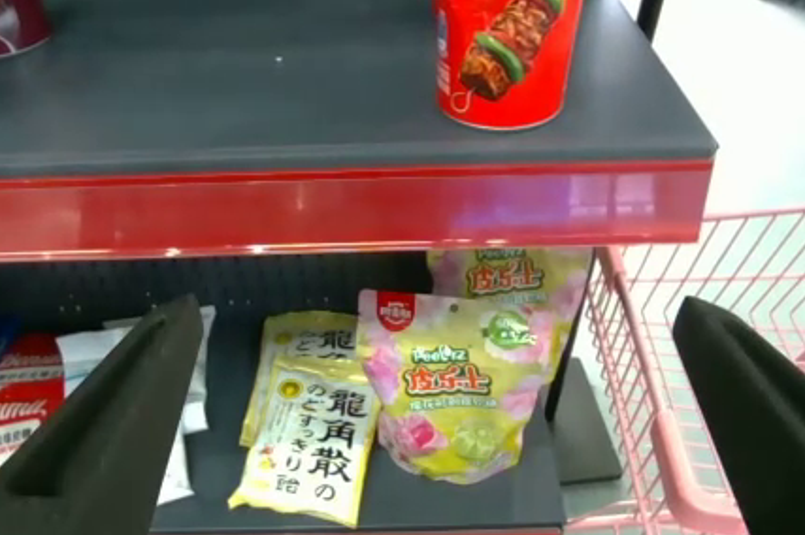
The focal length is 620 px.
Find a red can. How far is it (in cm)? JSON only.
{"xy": [506, 36], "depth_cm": 27.4}
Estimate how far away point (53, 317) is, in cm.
78.9
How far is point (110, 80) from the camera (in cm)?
36.7
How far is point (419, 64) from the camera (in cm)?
36.4
